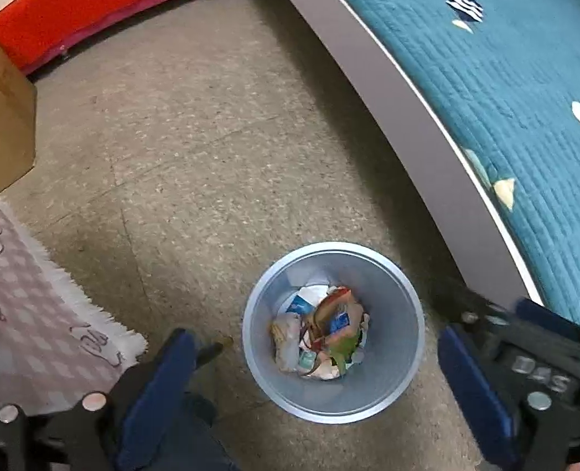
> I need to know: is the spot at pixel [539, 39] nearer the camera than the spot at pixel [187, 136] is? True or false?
true
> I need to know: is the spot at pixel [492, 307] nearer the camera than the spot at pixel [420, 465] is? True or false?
true
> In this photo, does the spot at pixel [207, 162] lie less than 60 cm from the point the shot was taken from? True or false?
false
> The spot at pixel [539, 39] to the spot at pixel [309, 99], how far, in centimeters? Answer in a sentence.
The estimated distance from the spot at pixel [309, 99] to the spot at pixel [539, 39] is 57.6 cm.
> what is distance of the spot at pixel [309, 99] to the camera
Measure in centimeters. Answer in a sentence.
The distance between the lens and the spot at pixel [309, 99] is 83.1 cm.
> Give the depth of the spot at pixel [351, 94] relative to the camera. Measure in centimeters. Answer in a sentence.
The range from the camera to the spot at pixel [351, 94] is 83.5 cm.
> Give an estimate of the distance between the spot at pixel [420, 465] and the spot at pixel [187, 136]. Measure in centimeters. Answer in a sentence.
Between the spot at pixel [420, 465] and the spot at pixel [187, 136], the distance is 96.3 cm.
